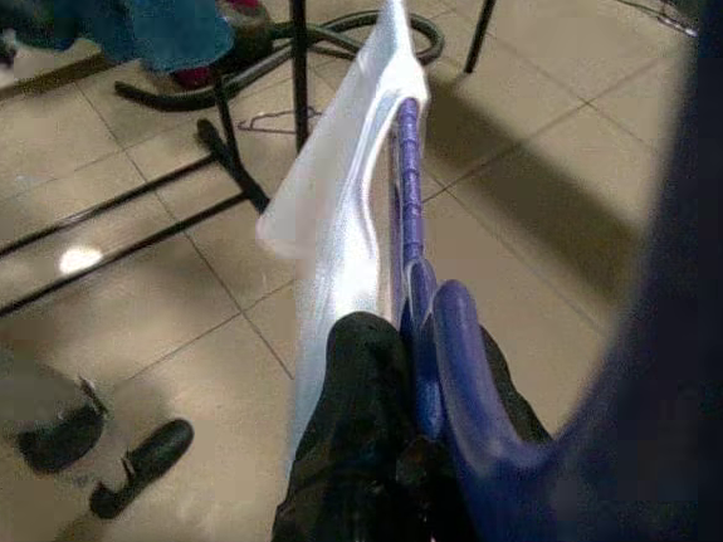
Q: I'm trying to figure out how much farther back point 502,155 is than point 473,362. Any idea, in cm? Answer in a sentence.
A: Depth difference is 114 cm.
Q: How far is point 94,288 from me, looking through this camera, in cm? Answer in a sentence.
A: It's roughly 102 cm from the lens.
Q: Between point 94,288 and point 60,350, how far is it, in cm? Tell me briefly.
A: Straight line: 13 cm.
